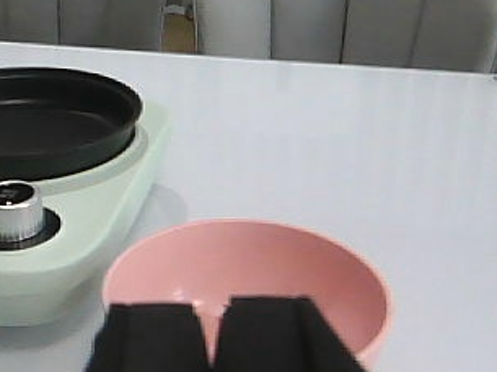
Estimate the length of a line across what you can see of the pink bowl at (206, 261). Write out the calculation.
Real span ≈ 13.0 cm
Edge pixels: (107, 277), (388, 298)
Span in the image = sqrt((388 - 107)^2 + (298 - 277)^2) = 282 px
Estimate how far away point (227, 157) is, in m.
0.658
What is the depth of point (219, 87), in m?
0.818
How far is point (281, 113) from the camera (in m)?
0.753
